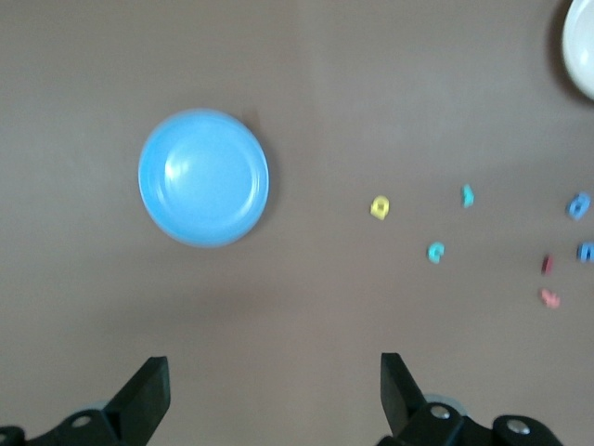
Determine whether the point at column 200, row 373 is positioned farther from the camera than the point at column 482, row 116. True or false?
true

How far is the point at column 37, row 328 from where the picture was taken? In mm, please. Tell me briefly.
It's 614 mm away.

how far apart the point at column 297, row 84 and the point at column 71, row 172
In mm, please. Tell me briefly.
Somewhere around 384 mm.

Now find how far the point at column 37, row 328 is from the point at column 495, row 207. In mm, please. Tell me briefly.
It's about 785 mm.

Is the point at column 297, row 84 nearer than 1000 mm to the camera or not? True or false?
true

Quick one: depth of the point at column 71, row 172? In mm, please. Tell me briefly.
Around 570 mm.

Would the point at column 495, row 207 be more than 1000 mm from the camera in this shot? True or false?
false

